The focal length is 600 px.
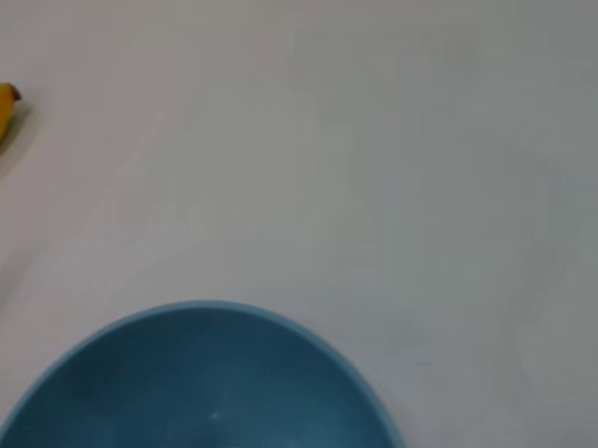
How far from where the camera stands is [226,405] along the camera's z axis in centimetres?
24.2

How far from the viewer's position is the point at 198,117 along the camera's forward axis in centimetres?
35.5

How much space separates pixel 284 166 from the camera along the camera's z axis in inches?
12.95

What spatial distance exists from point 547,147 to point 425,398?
142mm

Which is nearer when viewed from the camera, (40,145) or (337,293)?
(337,293)

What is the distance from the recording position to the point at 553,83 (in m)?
0.322

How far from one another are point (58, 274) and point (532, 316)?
238 mm

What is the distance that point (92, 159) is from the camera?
0.355 metres

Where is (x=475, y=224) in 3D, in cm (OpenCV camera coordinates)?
(8.6, 0.0, 29.3)

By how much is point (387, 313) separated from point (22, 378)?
18.1cm

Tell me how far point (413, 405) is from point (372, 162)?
0.419 ft

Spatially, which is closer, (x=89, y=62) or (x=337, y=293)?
(x=337, y=293)

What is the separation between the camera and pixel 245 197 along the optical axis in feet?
1.064

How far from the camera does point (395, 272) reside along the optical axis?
28.9 centimetres

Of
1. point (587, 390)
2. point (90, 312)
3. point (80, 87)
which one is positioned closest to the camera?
point (587, 390)

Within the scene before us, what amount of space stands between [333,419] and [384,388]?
44 mm

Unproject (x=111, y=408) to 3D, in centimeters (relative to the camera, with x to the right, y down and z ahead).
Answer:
(-7.2, 7.1, 23.1)

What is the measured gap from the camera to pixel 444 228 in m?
0.295

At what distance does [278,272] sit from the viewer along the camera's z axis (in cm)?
29.9

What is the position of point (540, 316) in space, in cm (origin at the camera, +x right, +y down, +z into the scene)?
(10.6, 4.1, 26.7)

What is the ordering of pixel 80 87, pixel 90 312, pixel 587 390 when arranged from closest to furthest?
pixel 587 390 < pixel 90 312 < pixel 80 87

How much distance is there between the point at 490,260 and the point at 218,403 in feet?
0.461
